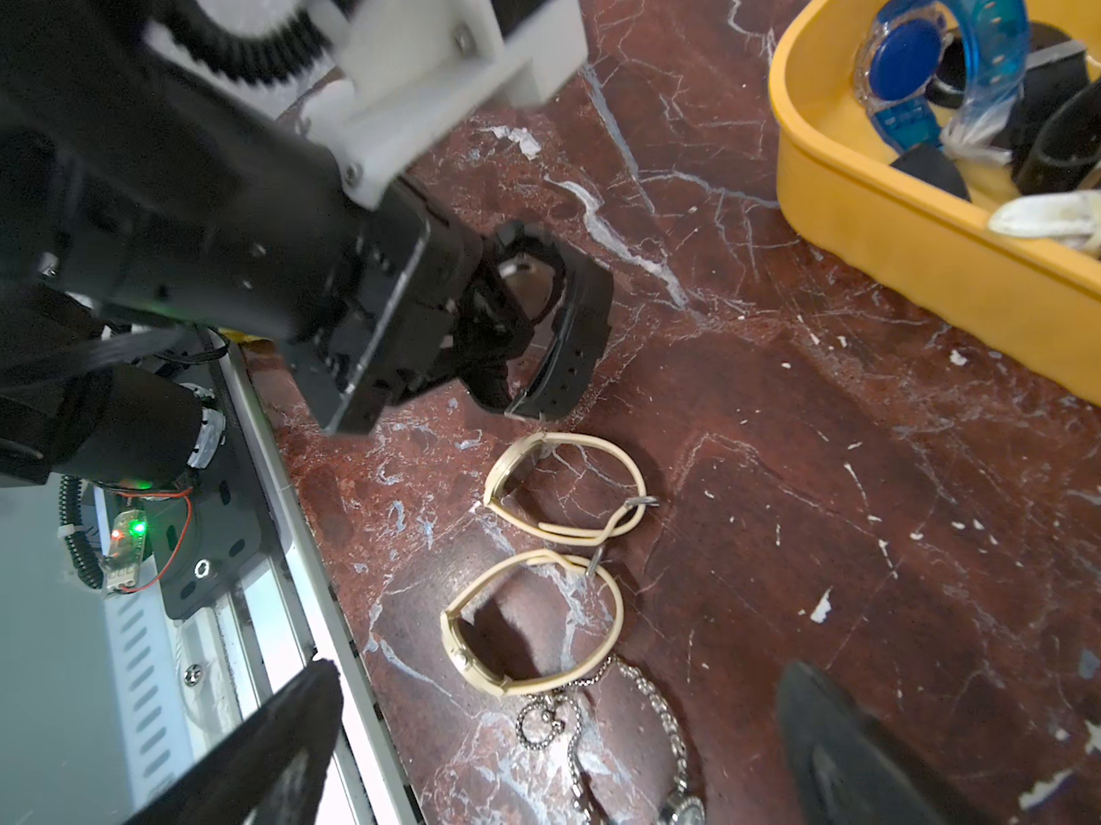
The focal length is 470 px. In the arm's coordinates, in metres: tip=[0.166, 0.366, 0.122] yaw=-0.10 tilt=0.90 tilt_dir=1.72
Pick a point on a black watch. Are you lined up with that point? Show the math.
Black watch: pixel (563, 338)
Going straight down, the gripper lands at: (639, 653)
Offset right in the picture ≈ -0.014 m
Offset up in the picture ≈ 0.106 m
Picture right, in the arm's axes = (cos(yaw), sin(yaw)) = (cos(-0.10), sin(-0.10)) = (0.995, -0.100)
Picture up, in the arm's axes = (-sin(yaw), cos(yaw)) = (0.100, 0.995)
Move = offset right × picture right + offset up × picture up = -0.014 × (0.995, -0.100) + 0.106 × (0.100, 0.995) = (-0.003, 0.107) m
New position = tip + move = (0.166, 0.366) + (-0.003, 0.107) = (0.163, 0.473) m
Length of the move = √((-0.003)² + 0.107²) = 0.107 m
Lined up (within 0.02 m)? 0.107 ≥ 0.02, so no
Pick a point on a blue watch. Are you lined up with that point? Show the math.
Blue watch: pixel (912, 62)
Going straight down, the gripper lands at: (639, 653)
Offset right in the picture ≈ 0.147 m
Offset up in the picture ≈ 0.237 m
Picture right, in the arm's axes = (cos(yaw), sin(yaw)) = (cos(-0.10), sin(-0.10)) = (0.995, -0.100)
Picture up, in the arm's axes = (-sin(yaw), cos(yaw)) = (0.100, 0.995)
Move = offset right × picture right + offset up × picture up = 0.147 × (0.995, -0.100) + 0.237 × (0.100, 0.995) = (0.170, 0.221) m
New position = tip + move = (0.166, 0.366) + (0.170, 0.221) = (0.336, 0.587) m
Length of the move = √(0.170² + 0.221²) = 0.279 m
Lined up (within 0.02 m)? 0.279 ≥ 0.02, so no
